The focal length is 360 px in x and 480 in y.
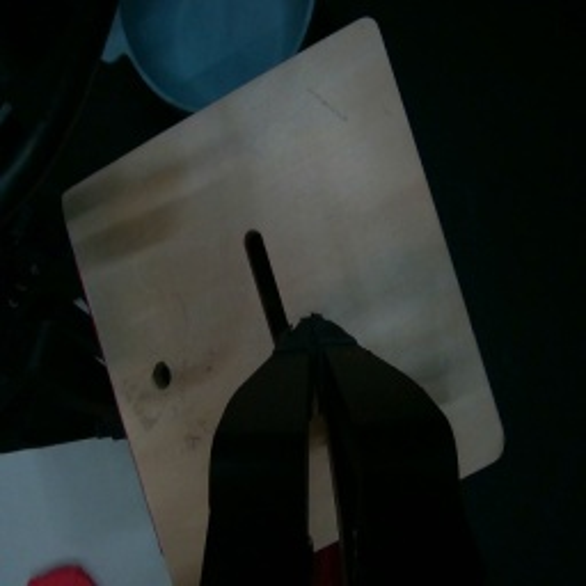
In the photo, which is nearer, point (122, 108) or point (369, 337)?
point (369, 337)

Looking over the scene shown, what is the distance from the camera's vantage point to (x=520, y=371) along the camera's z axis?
0.27m

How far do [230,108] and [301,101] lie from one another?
3.3 centimetres

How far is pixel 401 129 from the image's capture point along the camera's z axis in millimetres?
163

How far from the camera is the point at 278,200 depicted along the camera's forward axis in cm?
16.6

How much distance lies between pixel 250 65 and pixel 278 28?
2.7cm

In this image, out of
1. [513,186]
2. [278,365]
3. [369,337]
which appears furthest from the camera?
[513,186]

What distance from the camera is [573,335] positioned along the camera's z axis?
263 millimetres

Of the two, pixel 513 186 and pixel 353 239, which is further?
pixel 513 186

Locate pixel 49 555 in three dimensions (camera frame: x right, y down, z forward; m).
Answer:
(-0.191, 0.154, 0.279)

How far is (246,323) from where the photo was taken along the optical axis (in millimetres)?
166

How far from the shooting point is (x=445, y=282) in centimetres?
16.1

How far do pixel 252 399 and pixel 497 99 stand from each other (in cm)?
27.5

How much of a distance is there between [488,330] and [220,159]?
0.709 feet

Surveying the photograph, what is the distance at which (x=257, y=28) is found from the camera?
0.26 metres

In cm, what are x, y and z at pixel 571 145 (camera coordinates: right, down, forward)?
(20.8, -8.3, 26.5)

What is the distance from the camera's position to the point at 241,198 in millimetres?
167

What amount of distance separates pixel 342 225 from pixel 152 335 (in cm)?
9.7

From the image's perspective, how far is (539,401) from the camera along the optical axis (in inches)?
10.40

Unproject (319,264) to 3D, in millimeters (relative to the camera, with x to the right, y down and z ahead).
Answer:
(12, -10, 165)

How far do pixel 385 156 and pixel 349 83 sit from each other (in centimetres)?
3.0

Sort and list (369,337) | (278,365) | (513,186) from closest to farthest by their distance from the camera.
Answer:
1. (278,365)
2. (369,337)
3. (513,186)
